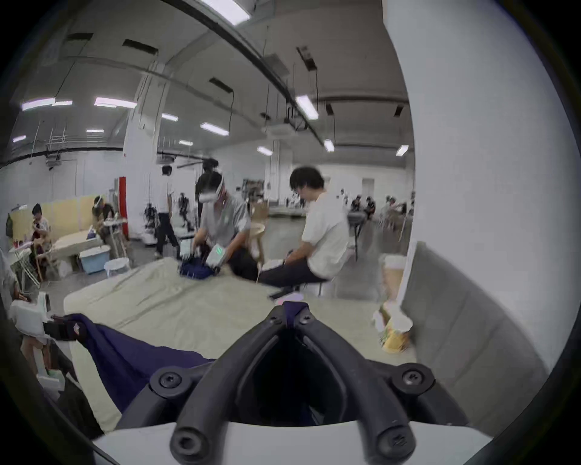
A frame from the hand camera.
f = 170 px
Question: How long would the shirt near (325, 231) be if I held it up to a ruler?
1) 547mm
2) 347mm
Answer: 1) 547mm

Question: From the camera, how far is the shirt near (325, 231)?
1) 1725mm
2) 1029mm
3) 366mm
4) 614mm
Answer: 2) 1029mm

